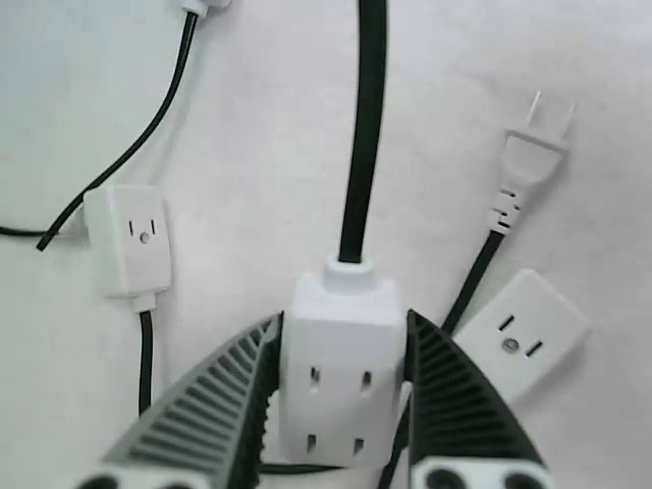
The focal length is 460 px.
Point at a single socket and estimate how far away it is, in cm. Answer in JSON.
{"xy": [133, 241], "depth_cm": 18.5}
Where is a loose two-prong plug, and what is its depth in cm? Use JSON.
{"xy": [533, 155], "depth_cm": 15.8}
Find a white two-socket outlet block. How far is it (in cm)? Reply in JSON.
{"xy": [341, 381], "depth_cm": 11.0}
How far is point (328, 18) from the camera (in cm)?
17.2
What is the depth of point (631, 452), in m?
0.157
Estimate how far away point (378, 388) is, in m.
0.110
